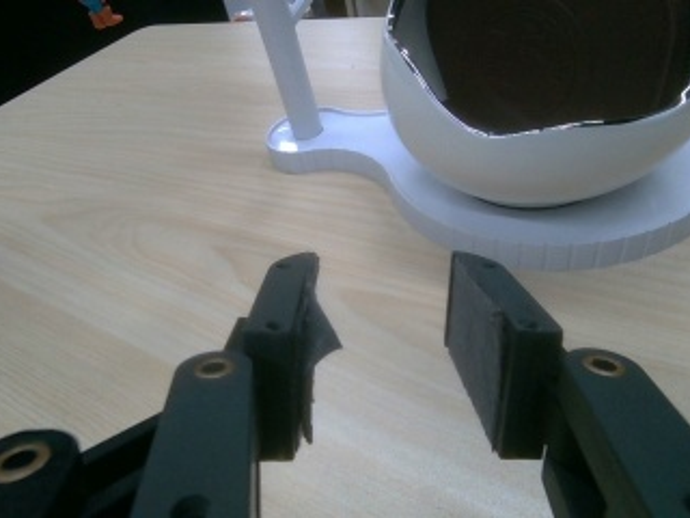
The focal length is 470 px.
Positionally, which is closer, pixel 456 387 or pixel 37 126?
pixel 456 387

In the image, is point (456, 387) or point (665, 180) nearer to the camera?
point (456, 387)

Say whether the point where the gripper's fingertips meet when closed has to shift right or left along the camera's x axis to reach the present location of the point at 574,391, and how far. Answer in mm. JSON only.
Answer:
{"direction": "right", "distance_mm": 25}

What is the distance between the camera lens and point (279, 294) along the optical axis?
0.277 feet

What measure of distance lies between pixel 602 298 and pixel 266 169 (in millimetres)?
214

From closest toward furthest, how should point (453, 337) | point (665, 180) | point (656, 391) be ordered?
1. point (656, 391)
2. point (453, 337)
3. point (665, 180)

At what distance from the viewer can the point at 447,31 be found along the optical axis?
0.211 metres

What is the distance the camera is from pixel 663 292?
7.30 inches

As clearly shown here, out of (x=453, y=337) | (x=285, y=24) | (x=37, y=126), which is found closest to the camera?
(x=453, y=337)

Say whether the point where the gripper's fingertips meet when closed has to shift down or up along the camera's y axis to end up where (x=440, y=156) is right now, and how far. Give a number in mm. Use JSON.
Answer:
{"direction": "up", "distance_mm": 48}

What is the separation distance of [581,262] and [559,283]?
1.3 cm

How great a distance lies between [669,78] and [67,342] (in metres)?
0.284

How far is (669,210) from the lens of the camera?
196 mm

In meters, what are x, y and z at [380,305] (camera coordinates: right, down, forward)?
(0.016, 0.021, 0.211)

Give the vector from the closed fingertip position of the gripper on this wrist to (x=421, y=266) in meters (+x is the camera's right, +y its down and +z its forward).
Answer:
(0.029, -0.003, 0.110)

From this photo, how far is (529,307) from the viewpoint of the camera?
0.079 m

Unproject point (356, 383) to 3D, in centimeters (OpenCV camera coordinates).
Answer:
(0.5, 4.9, 18.6)

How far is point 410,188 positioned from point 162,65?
0.395 metres

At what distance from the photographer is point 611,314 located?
0.602 feet

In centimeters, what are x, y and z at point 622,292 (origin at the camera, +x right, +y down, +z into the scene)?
(11.2, 1.3, 18.9)

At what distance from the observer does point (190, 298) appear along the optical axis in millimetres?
240

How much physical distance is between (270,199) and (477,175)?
143 mm

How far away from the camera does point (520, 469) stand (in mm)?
150

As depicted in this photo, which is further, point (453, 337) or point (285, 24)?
point (285, 24)

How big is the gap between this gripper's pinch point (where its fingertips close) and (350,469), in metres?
0.083

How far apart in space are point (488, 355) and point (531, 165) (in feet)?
0.362

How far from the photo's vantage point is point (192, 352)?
21.4 centimetres
